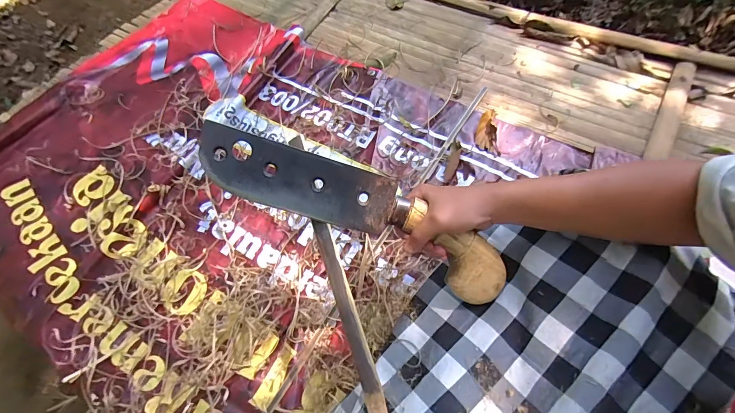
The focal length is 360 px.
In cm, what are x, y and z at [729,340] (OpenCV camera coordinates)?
(37.3, 13.9, 36.9)

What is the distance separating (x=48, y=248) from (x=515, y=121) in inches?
38.75

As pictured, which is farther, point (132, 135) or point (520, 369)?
point (132, 135)

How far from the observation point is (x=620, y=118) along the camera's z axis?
73.7 cm

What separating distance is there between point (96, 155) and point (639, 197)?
3.256ft

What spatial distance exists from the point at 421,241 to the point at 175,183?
574mm

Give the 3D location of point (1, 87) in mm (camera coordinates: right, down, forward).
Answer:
(-1710, -556, 1670)

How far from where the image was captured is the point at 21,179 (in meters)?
0.783

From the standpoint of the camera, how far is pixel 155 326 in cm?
63.7

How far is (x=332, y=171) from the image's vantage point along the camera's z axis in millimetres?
391

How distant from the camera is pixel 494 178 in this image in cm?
69.0

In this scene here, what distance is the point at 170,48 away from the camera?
3.285 ft

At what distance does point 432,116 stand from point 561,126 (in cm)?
26.5

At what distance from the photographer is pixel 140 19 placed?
1.073 meters

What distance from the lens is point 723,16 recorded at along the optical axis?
1325mm

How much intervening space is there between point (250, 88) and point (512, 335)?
773 mm

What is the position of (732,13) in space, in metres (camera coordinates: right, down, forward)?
(1.335, -0.706, 1.309)

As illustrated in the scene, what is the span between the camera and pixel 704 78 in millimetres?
754

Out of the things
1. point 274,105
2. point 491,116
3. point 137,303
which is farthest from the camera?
point 274,105

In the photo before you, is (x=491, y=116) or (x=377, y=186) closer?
(x=377, y=186)

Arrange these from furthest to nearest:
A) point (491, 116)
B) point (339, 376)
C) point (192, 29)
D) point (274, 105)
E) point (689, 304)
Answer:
1. point (192, 29)
2. point (274, 105)
3. point (491, 116)
4. point (339, 376)
5. point (689, 304)

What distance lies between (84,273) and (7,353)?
2.328 ft
